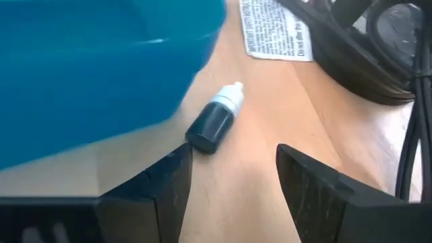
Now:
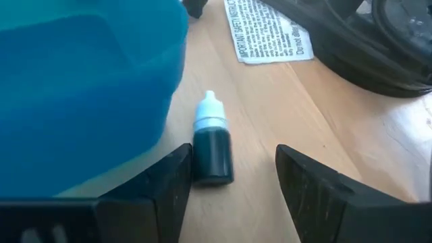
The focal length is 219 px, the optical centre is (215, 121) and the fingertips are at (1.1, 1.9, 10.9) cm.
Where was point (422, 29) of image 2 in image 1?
[406, 47]
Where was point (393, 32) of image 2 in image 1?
[382, 45]
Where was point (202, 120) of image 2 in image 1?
[215, 97]
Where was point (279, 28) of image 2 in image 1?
[285, 31]
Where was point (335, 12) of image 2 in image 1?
[336, 23]
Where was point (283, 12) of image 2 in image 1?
[290, 17]
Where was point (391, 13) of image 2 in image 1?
[382, 30]
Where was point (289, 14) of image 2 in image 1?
[296, 20]
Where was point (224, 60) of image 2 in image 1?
[234, 51]
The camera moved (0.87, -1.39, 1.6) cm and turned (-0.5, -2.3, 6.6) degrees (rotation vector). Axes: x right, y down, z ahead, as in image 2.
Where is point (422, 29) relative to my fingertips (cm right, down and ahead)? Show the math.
Match in image 1: (406, 47)
Lens distortion: small, but the point shifts too little to triangulate reliably
Depth by eye ≈ 12.6 cm
Right of the camera = (x - centre x) × depth / focal length = (422 - 215) × 12.6 / 219 = 11.9 cm
Down from the camera = (y - centre y) × depth / focal length = (29 - 121) × 12.6 / 219 = -5.3 cm
Offset = (right, down, depth) - fingertips = (11.9, -5.3, 12.6) - (1.1, 1.9, 10.9) = (10.8, -7.2, 1.7) cm
Is that point where the fingertips would close? no
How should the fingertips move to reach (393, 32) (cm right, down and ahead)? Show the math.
Match in image 1: (382, 45)
Lens distortion: small
With the camera's turn undone = (382, 45) rotated by (0.5, 2.3, -6.6) degrees = (386, 21)
Shift in y = 21 - 32 = -11 px
Pixels from centre = 21 - 121 = -100 px
Depth = (focal length × move down - pixels from centre × move ahead) / shift = (219 × (-1.39) - (-100) × 1.6) / (-11) = (-304.41 - (-160)) / (-11) = -144.41 / (-11) = 13.1 cm
Right of the camera = (x - centre x) × depth / focal length = (393 - 215) × 13.1 / 219 = 10.6 cm
Down from the camera = (y - centre y) × depth / focal length = (32 - 121) × 13.1 / 219 = -5.3 cm
Offset = (right, down, depth) - fingertips = (10.6, -5.3, 13.1) - (1.1, 1.9, 10.9) = (9.5, -7.2, 2.2) cm
Is that point where the fingertips would close? no
